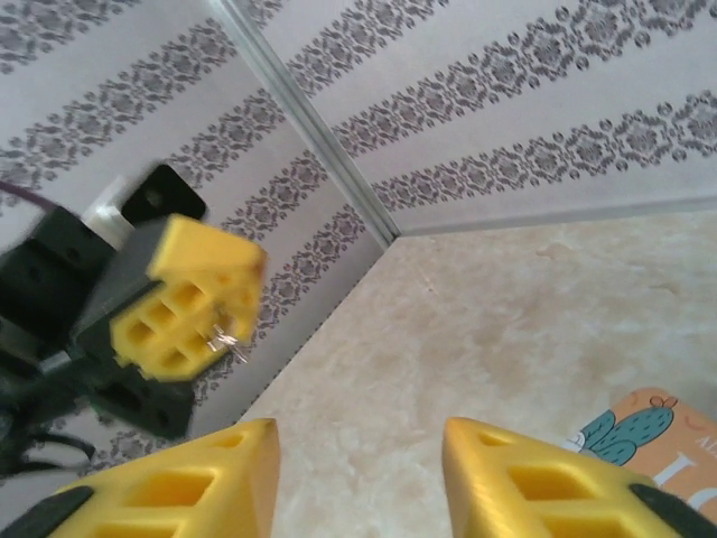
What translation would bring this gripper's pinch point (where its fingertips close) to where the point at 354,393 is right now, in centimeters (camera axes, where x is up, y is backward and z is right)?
(-12.1, -48.0, -0.6)

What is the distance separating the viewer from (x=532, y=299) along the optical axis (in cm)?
50.6

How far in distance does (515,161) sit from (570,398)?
0.362 meters

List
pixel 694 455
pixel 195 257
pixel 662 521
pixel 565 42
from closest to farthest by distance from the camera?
pixel 662 521 < pixel 195 257 < pixel 694 455 < pixel 565 42

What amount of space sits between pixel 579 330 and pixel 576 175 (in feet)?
0.789

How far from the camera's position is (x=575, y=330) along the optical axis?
436 millimetres

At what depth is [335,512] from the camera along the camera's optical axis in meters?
0.442

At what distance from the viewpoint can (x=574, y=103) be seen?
1.679 ft

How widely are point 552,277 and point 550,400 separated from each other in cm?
17.4

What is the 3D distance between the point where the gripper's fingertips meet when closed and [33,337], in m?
0.147

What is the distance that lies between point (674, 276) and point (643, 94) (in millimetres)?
196

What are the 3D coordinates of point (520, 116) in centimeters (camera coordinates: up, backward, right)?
(20.4, -56.8, 20.9)

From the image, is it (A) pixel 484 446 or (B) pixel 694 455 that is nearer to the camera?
(A) pixel 484 446

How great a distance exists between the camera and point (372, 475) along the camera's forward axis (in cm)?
45.0

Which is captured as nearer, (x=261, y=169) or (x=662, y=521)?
(x=662, y=521)

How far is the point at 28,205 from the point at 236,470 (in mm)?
706

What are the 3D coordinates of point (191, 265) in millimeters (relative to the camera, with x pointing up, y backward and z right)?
(3, -158, -60)

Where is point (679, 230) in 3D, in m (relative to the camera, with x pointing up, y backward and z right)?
(0.045, -0.450, 0.331)

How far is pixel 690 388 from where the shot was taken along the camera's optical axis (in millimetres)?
328

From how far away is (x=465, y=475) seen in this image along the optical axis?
0.077m

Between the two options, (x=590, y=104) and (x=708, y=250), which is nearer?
(x=708, y=250)

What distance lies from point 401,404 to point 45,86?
654 millimetres

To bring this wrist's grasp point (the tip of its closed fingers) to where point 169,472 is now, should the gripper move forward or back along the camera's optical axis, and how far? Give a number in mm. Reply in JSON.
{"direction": "back", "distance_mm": 23}

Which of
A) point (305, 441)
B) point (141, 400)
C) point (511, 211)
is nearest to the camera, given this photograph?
point (141, 400)

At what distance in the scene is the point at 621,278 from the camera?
45.0 cm

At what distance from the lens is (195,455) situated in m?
0.073

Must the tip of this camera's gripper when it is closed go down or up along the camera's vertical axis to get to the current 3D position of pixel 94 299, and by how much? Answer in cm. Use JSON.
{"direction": "up", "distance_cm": 2.6}
